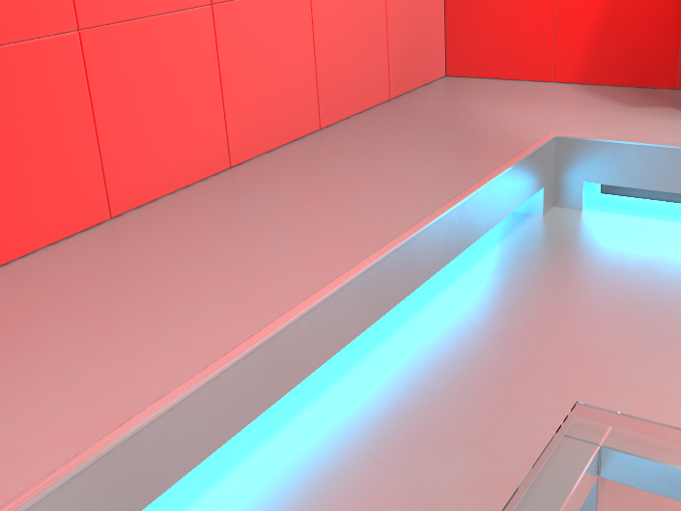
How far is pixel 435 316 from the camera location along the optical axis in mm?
2213

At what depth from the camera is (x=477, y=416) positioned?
1.78m

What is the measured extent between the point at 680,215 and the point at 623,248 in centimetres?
35

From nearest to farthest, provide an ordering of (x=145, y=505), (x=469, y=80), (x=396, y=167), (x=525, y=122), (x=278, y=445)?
(x=145, y=505)
(x=278, y=445)
(x=396, y=167)
(x=525, y=122)
(x=469, y=80)

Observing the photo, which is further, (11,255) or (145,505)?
(11,255)

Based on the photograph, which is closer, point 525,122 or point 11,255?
point 11,255

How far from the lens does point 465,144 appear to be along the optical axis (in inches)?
109

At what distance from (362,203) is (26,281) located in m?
0.87

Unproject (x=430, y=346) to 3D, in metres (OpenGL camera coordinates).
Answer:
(0.22, -0.22, -2.07)

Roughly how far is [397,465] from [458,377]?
0.35 metres

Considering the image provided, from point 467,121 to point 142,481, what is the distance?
2013 mm

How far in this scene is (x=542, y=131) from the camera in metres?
2.86

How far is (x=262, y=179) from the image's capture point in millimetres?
2567

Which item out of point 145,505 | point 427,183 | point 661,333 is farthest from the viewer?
point 427,183

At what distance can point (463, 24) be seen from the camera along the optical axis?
3.70 metres

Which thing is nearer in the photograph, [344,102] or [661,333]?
[661,333]

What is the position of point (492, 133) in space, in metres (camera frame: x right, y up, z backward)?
(0.51, 0.41, -2.88)

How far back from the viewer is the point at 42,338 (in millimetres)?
1686

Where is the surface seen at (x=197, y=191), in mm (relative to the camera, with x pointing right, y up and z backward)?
(-416, 186, -2494)

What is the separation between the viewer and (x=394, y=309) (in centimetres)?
226

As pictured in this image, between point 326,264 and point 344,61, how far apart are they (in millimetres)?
1402

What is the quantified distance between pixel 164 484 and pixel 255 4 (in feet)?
5.53

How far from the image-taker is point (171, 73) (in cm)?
241
